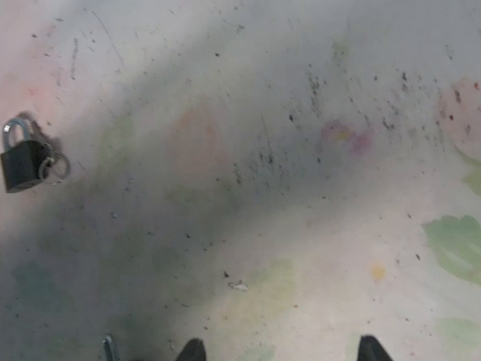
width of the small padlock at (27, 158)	3.8 cm
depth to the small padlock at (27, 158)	23.8 cm
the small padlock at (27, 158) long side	5.4 cm
